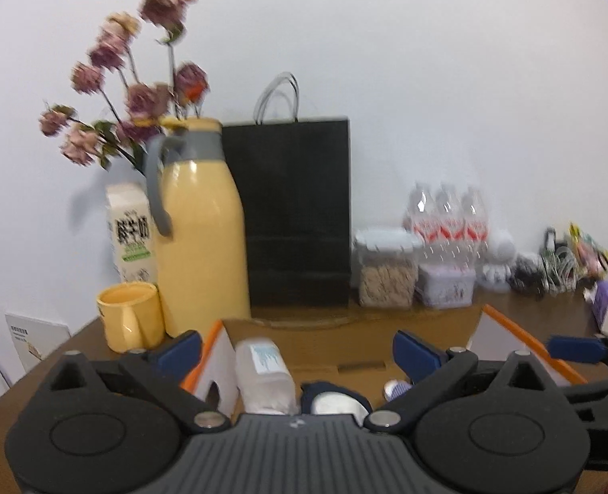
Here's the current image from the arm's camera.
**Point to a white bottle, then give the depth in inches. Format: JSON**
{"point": [262, 376], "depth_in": 8}

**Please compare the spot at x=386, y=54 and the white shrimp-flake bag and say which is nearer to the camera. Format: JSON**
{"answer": null}

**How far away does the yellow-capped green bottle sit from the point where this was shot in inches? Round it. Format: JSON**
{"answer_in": null}

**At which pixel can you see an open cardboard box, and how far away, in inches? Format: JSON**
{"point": [340, 339], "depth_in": 13}

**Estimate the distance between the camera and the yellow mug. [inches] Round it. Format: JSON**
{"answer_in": 13}

